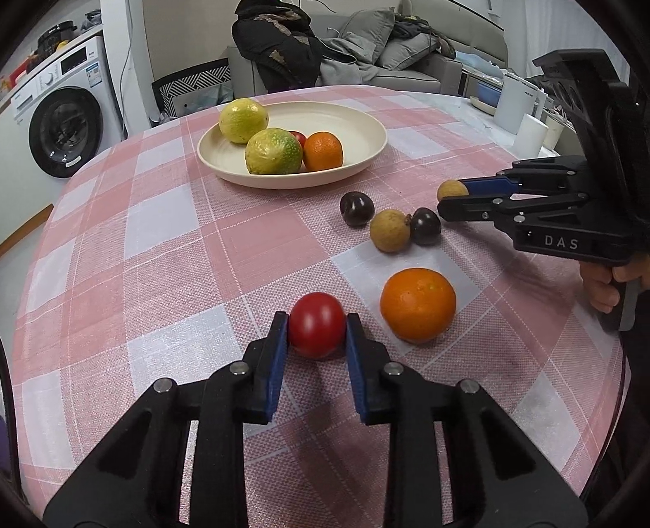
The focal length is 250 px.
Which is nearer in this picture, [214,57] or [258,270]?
[258,270]

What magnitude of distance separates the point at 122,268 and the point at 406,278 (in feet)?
0.648

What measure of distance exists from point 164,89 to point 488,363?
192.6 cm

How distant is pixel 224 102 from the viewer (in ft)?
4.494

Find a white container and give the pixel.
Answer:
[515,105]

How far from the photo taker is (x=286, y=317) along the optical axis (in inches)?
4.61

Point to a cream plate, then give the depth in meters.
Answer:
[365,131], 0.263 meters

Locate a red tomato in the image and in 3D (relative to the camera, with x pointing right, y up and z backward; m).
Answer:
(316, 324), at (-0.004, -0.026, -0.108)

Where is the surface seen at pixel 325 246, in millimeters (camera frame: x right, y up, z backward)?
(0, 12, -170)

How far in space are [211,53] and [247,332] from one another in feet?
6.300

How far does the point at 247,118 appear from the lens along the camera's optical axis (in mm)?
223

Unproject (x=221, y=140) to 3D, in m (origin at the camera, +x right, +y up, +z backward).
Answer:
(-0.118, 0.140, -0.249)

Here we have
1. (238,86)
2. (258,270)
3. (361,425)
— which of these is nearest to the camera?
(361,425)

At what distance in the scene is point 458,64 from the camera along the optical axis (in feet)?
3.590

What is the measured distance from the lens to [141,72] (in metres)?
0.747

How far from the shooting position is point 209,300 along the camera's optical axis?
0.141 meters

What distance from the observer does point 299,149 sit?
0.182 meters

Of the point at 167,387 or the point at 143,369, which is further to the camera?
the point at 143,369

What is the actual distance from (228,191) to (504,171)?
0.240 meters

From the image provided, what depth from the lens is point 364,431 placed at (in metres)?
0.101
